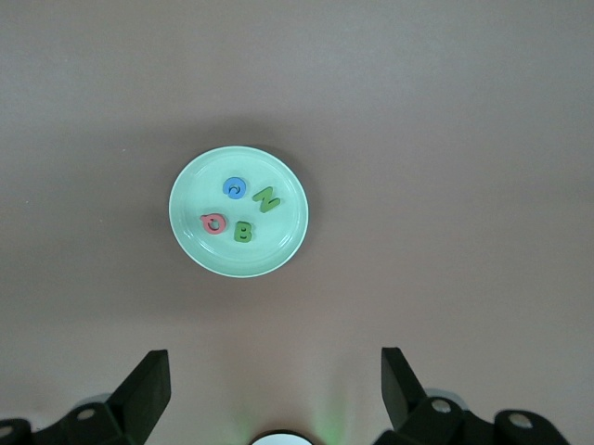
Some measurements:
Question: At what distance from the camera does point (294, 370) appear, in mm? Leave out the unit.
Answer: 640

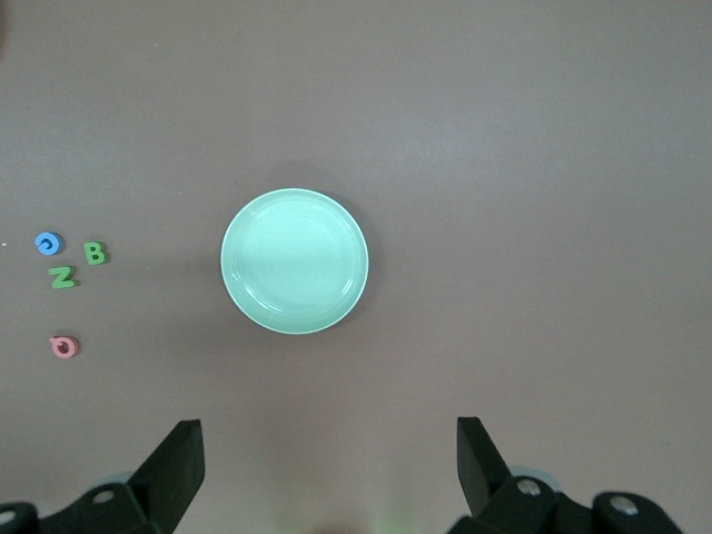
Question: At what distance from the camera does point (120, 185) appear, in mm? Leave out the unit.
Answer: 587

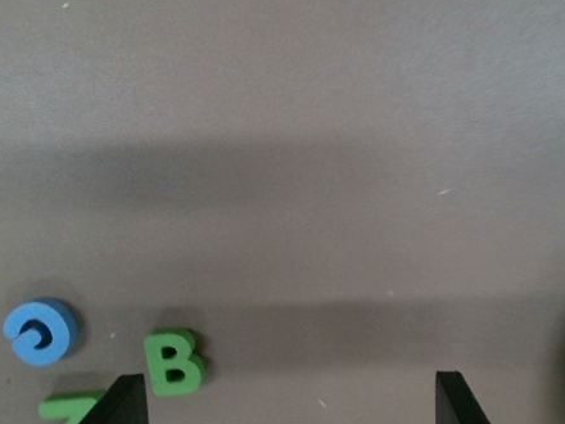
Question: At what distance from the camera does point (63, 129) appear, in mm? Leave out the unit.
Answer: 235

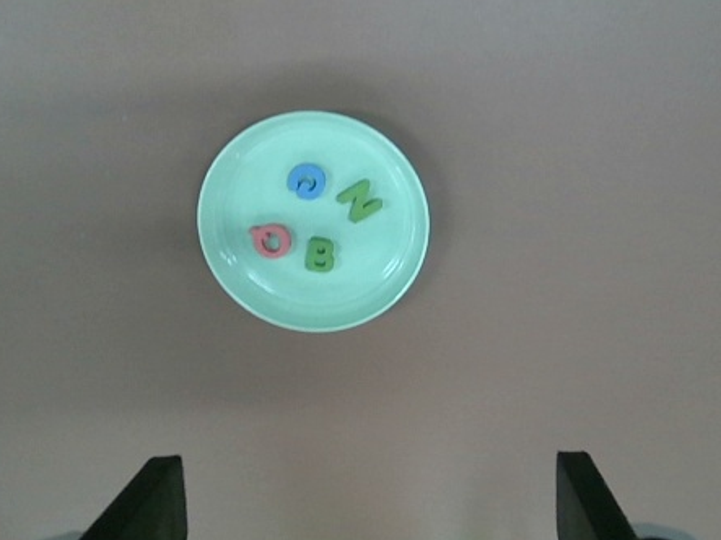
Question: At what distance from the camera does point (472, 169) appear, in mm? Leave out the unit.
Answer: 545

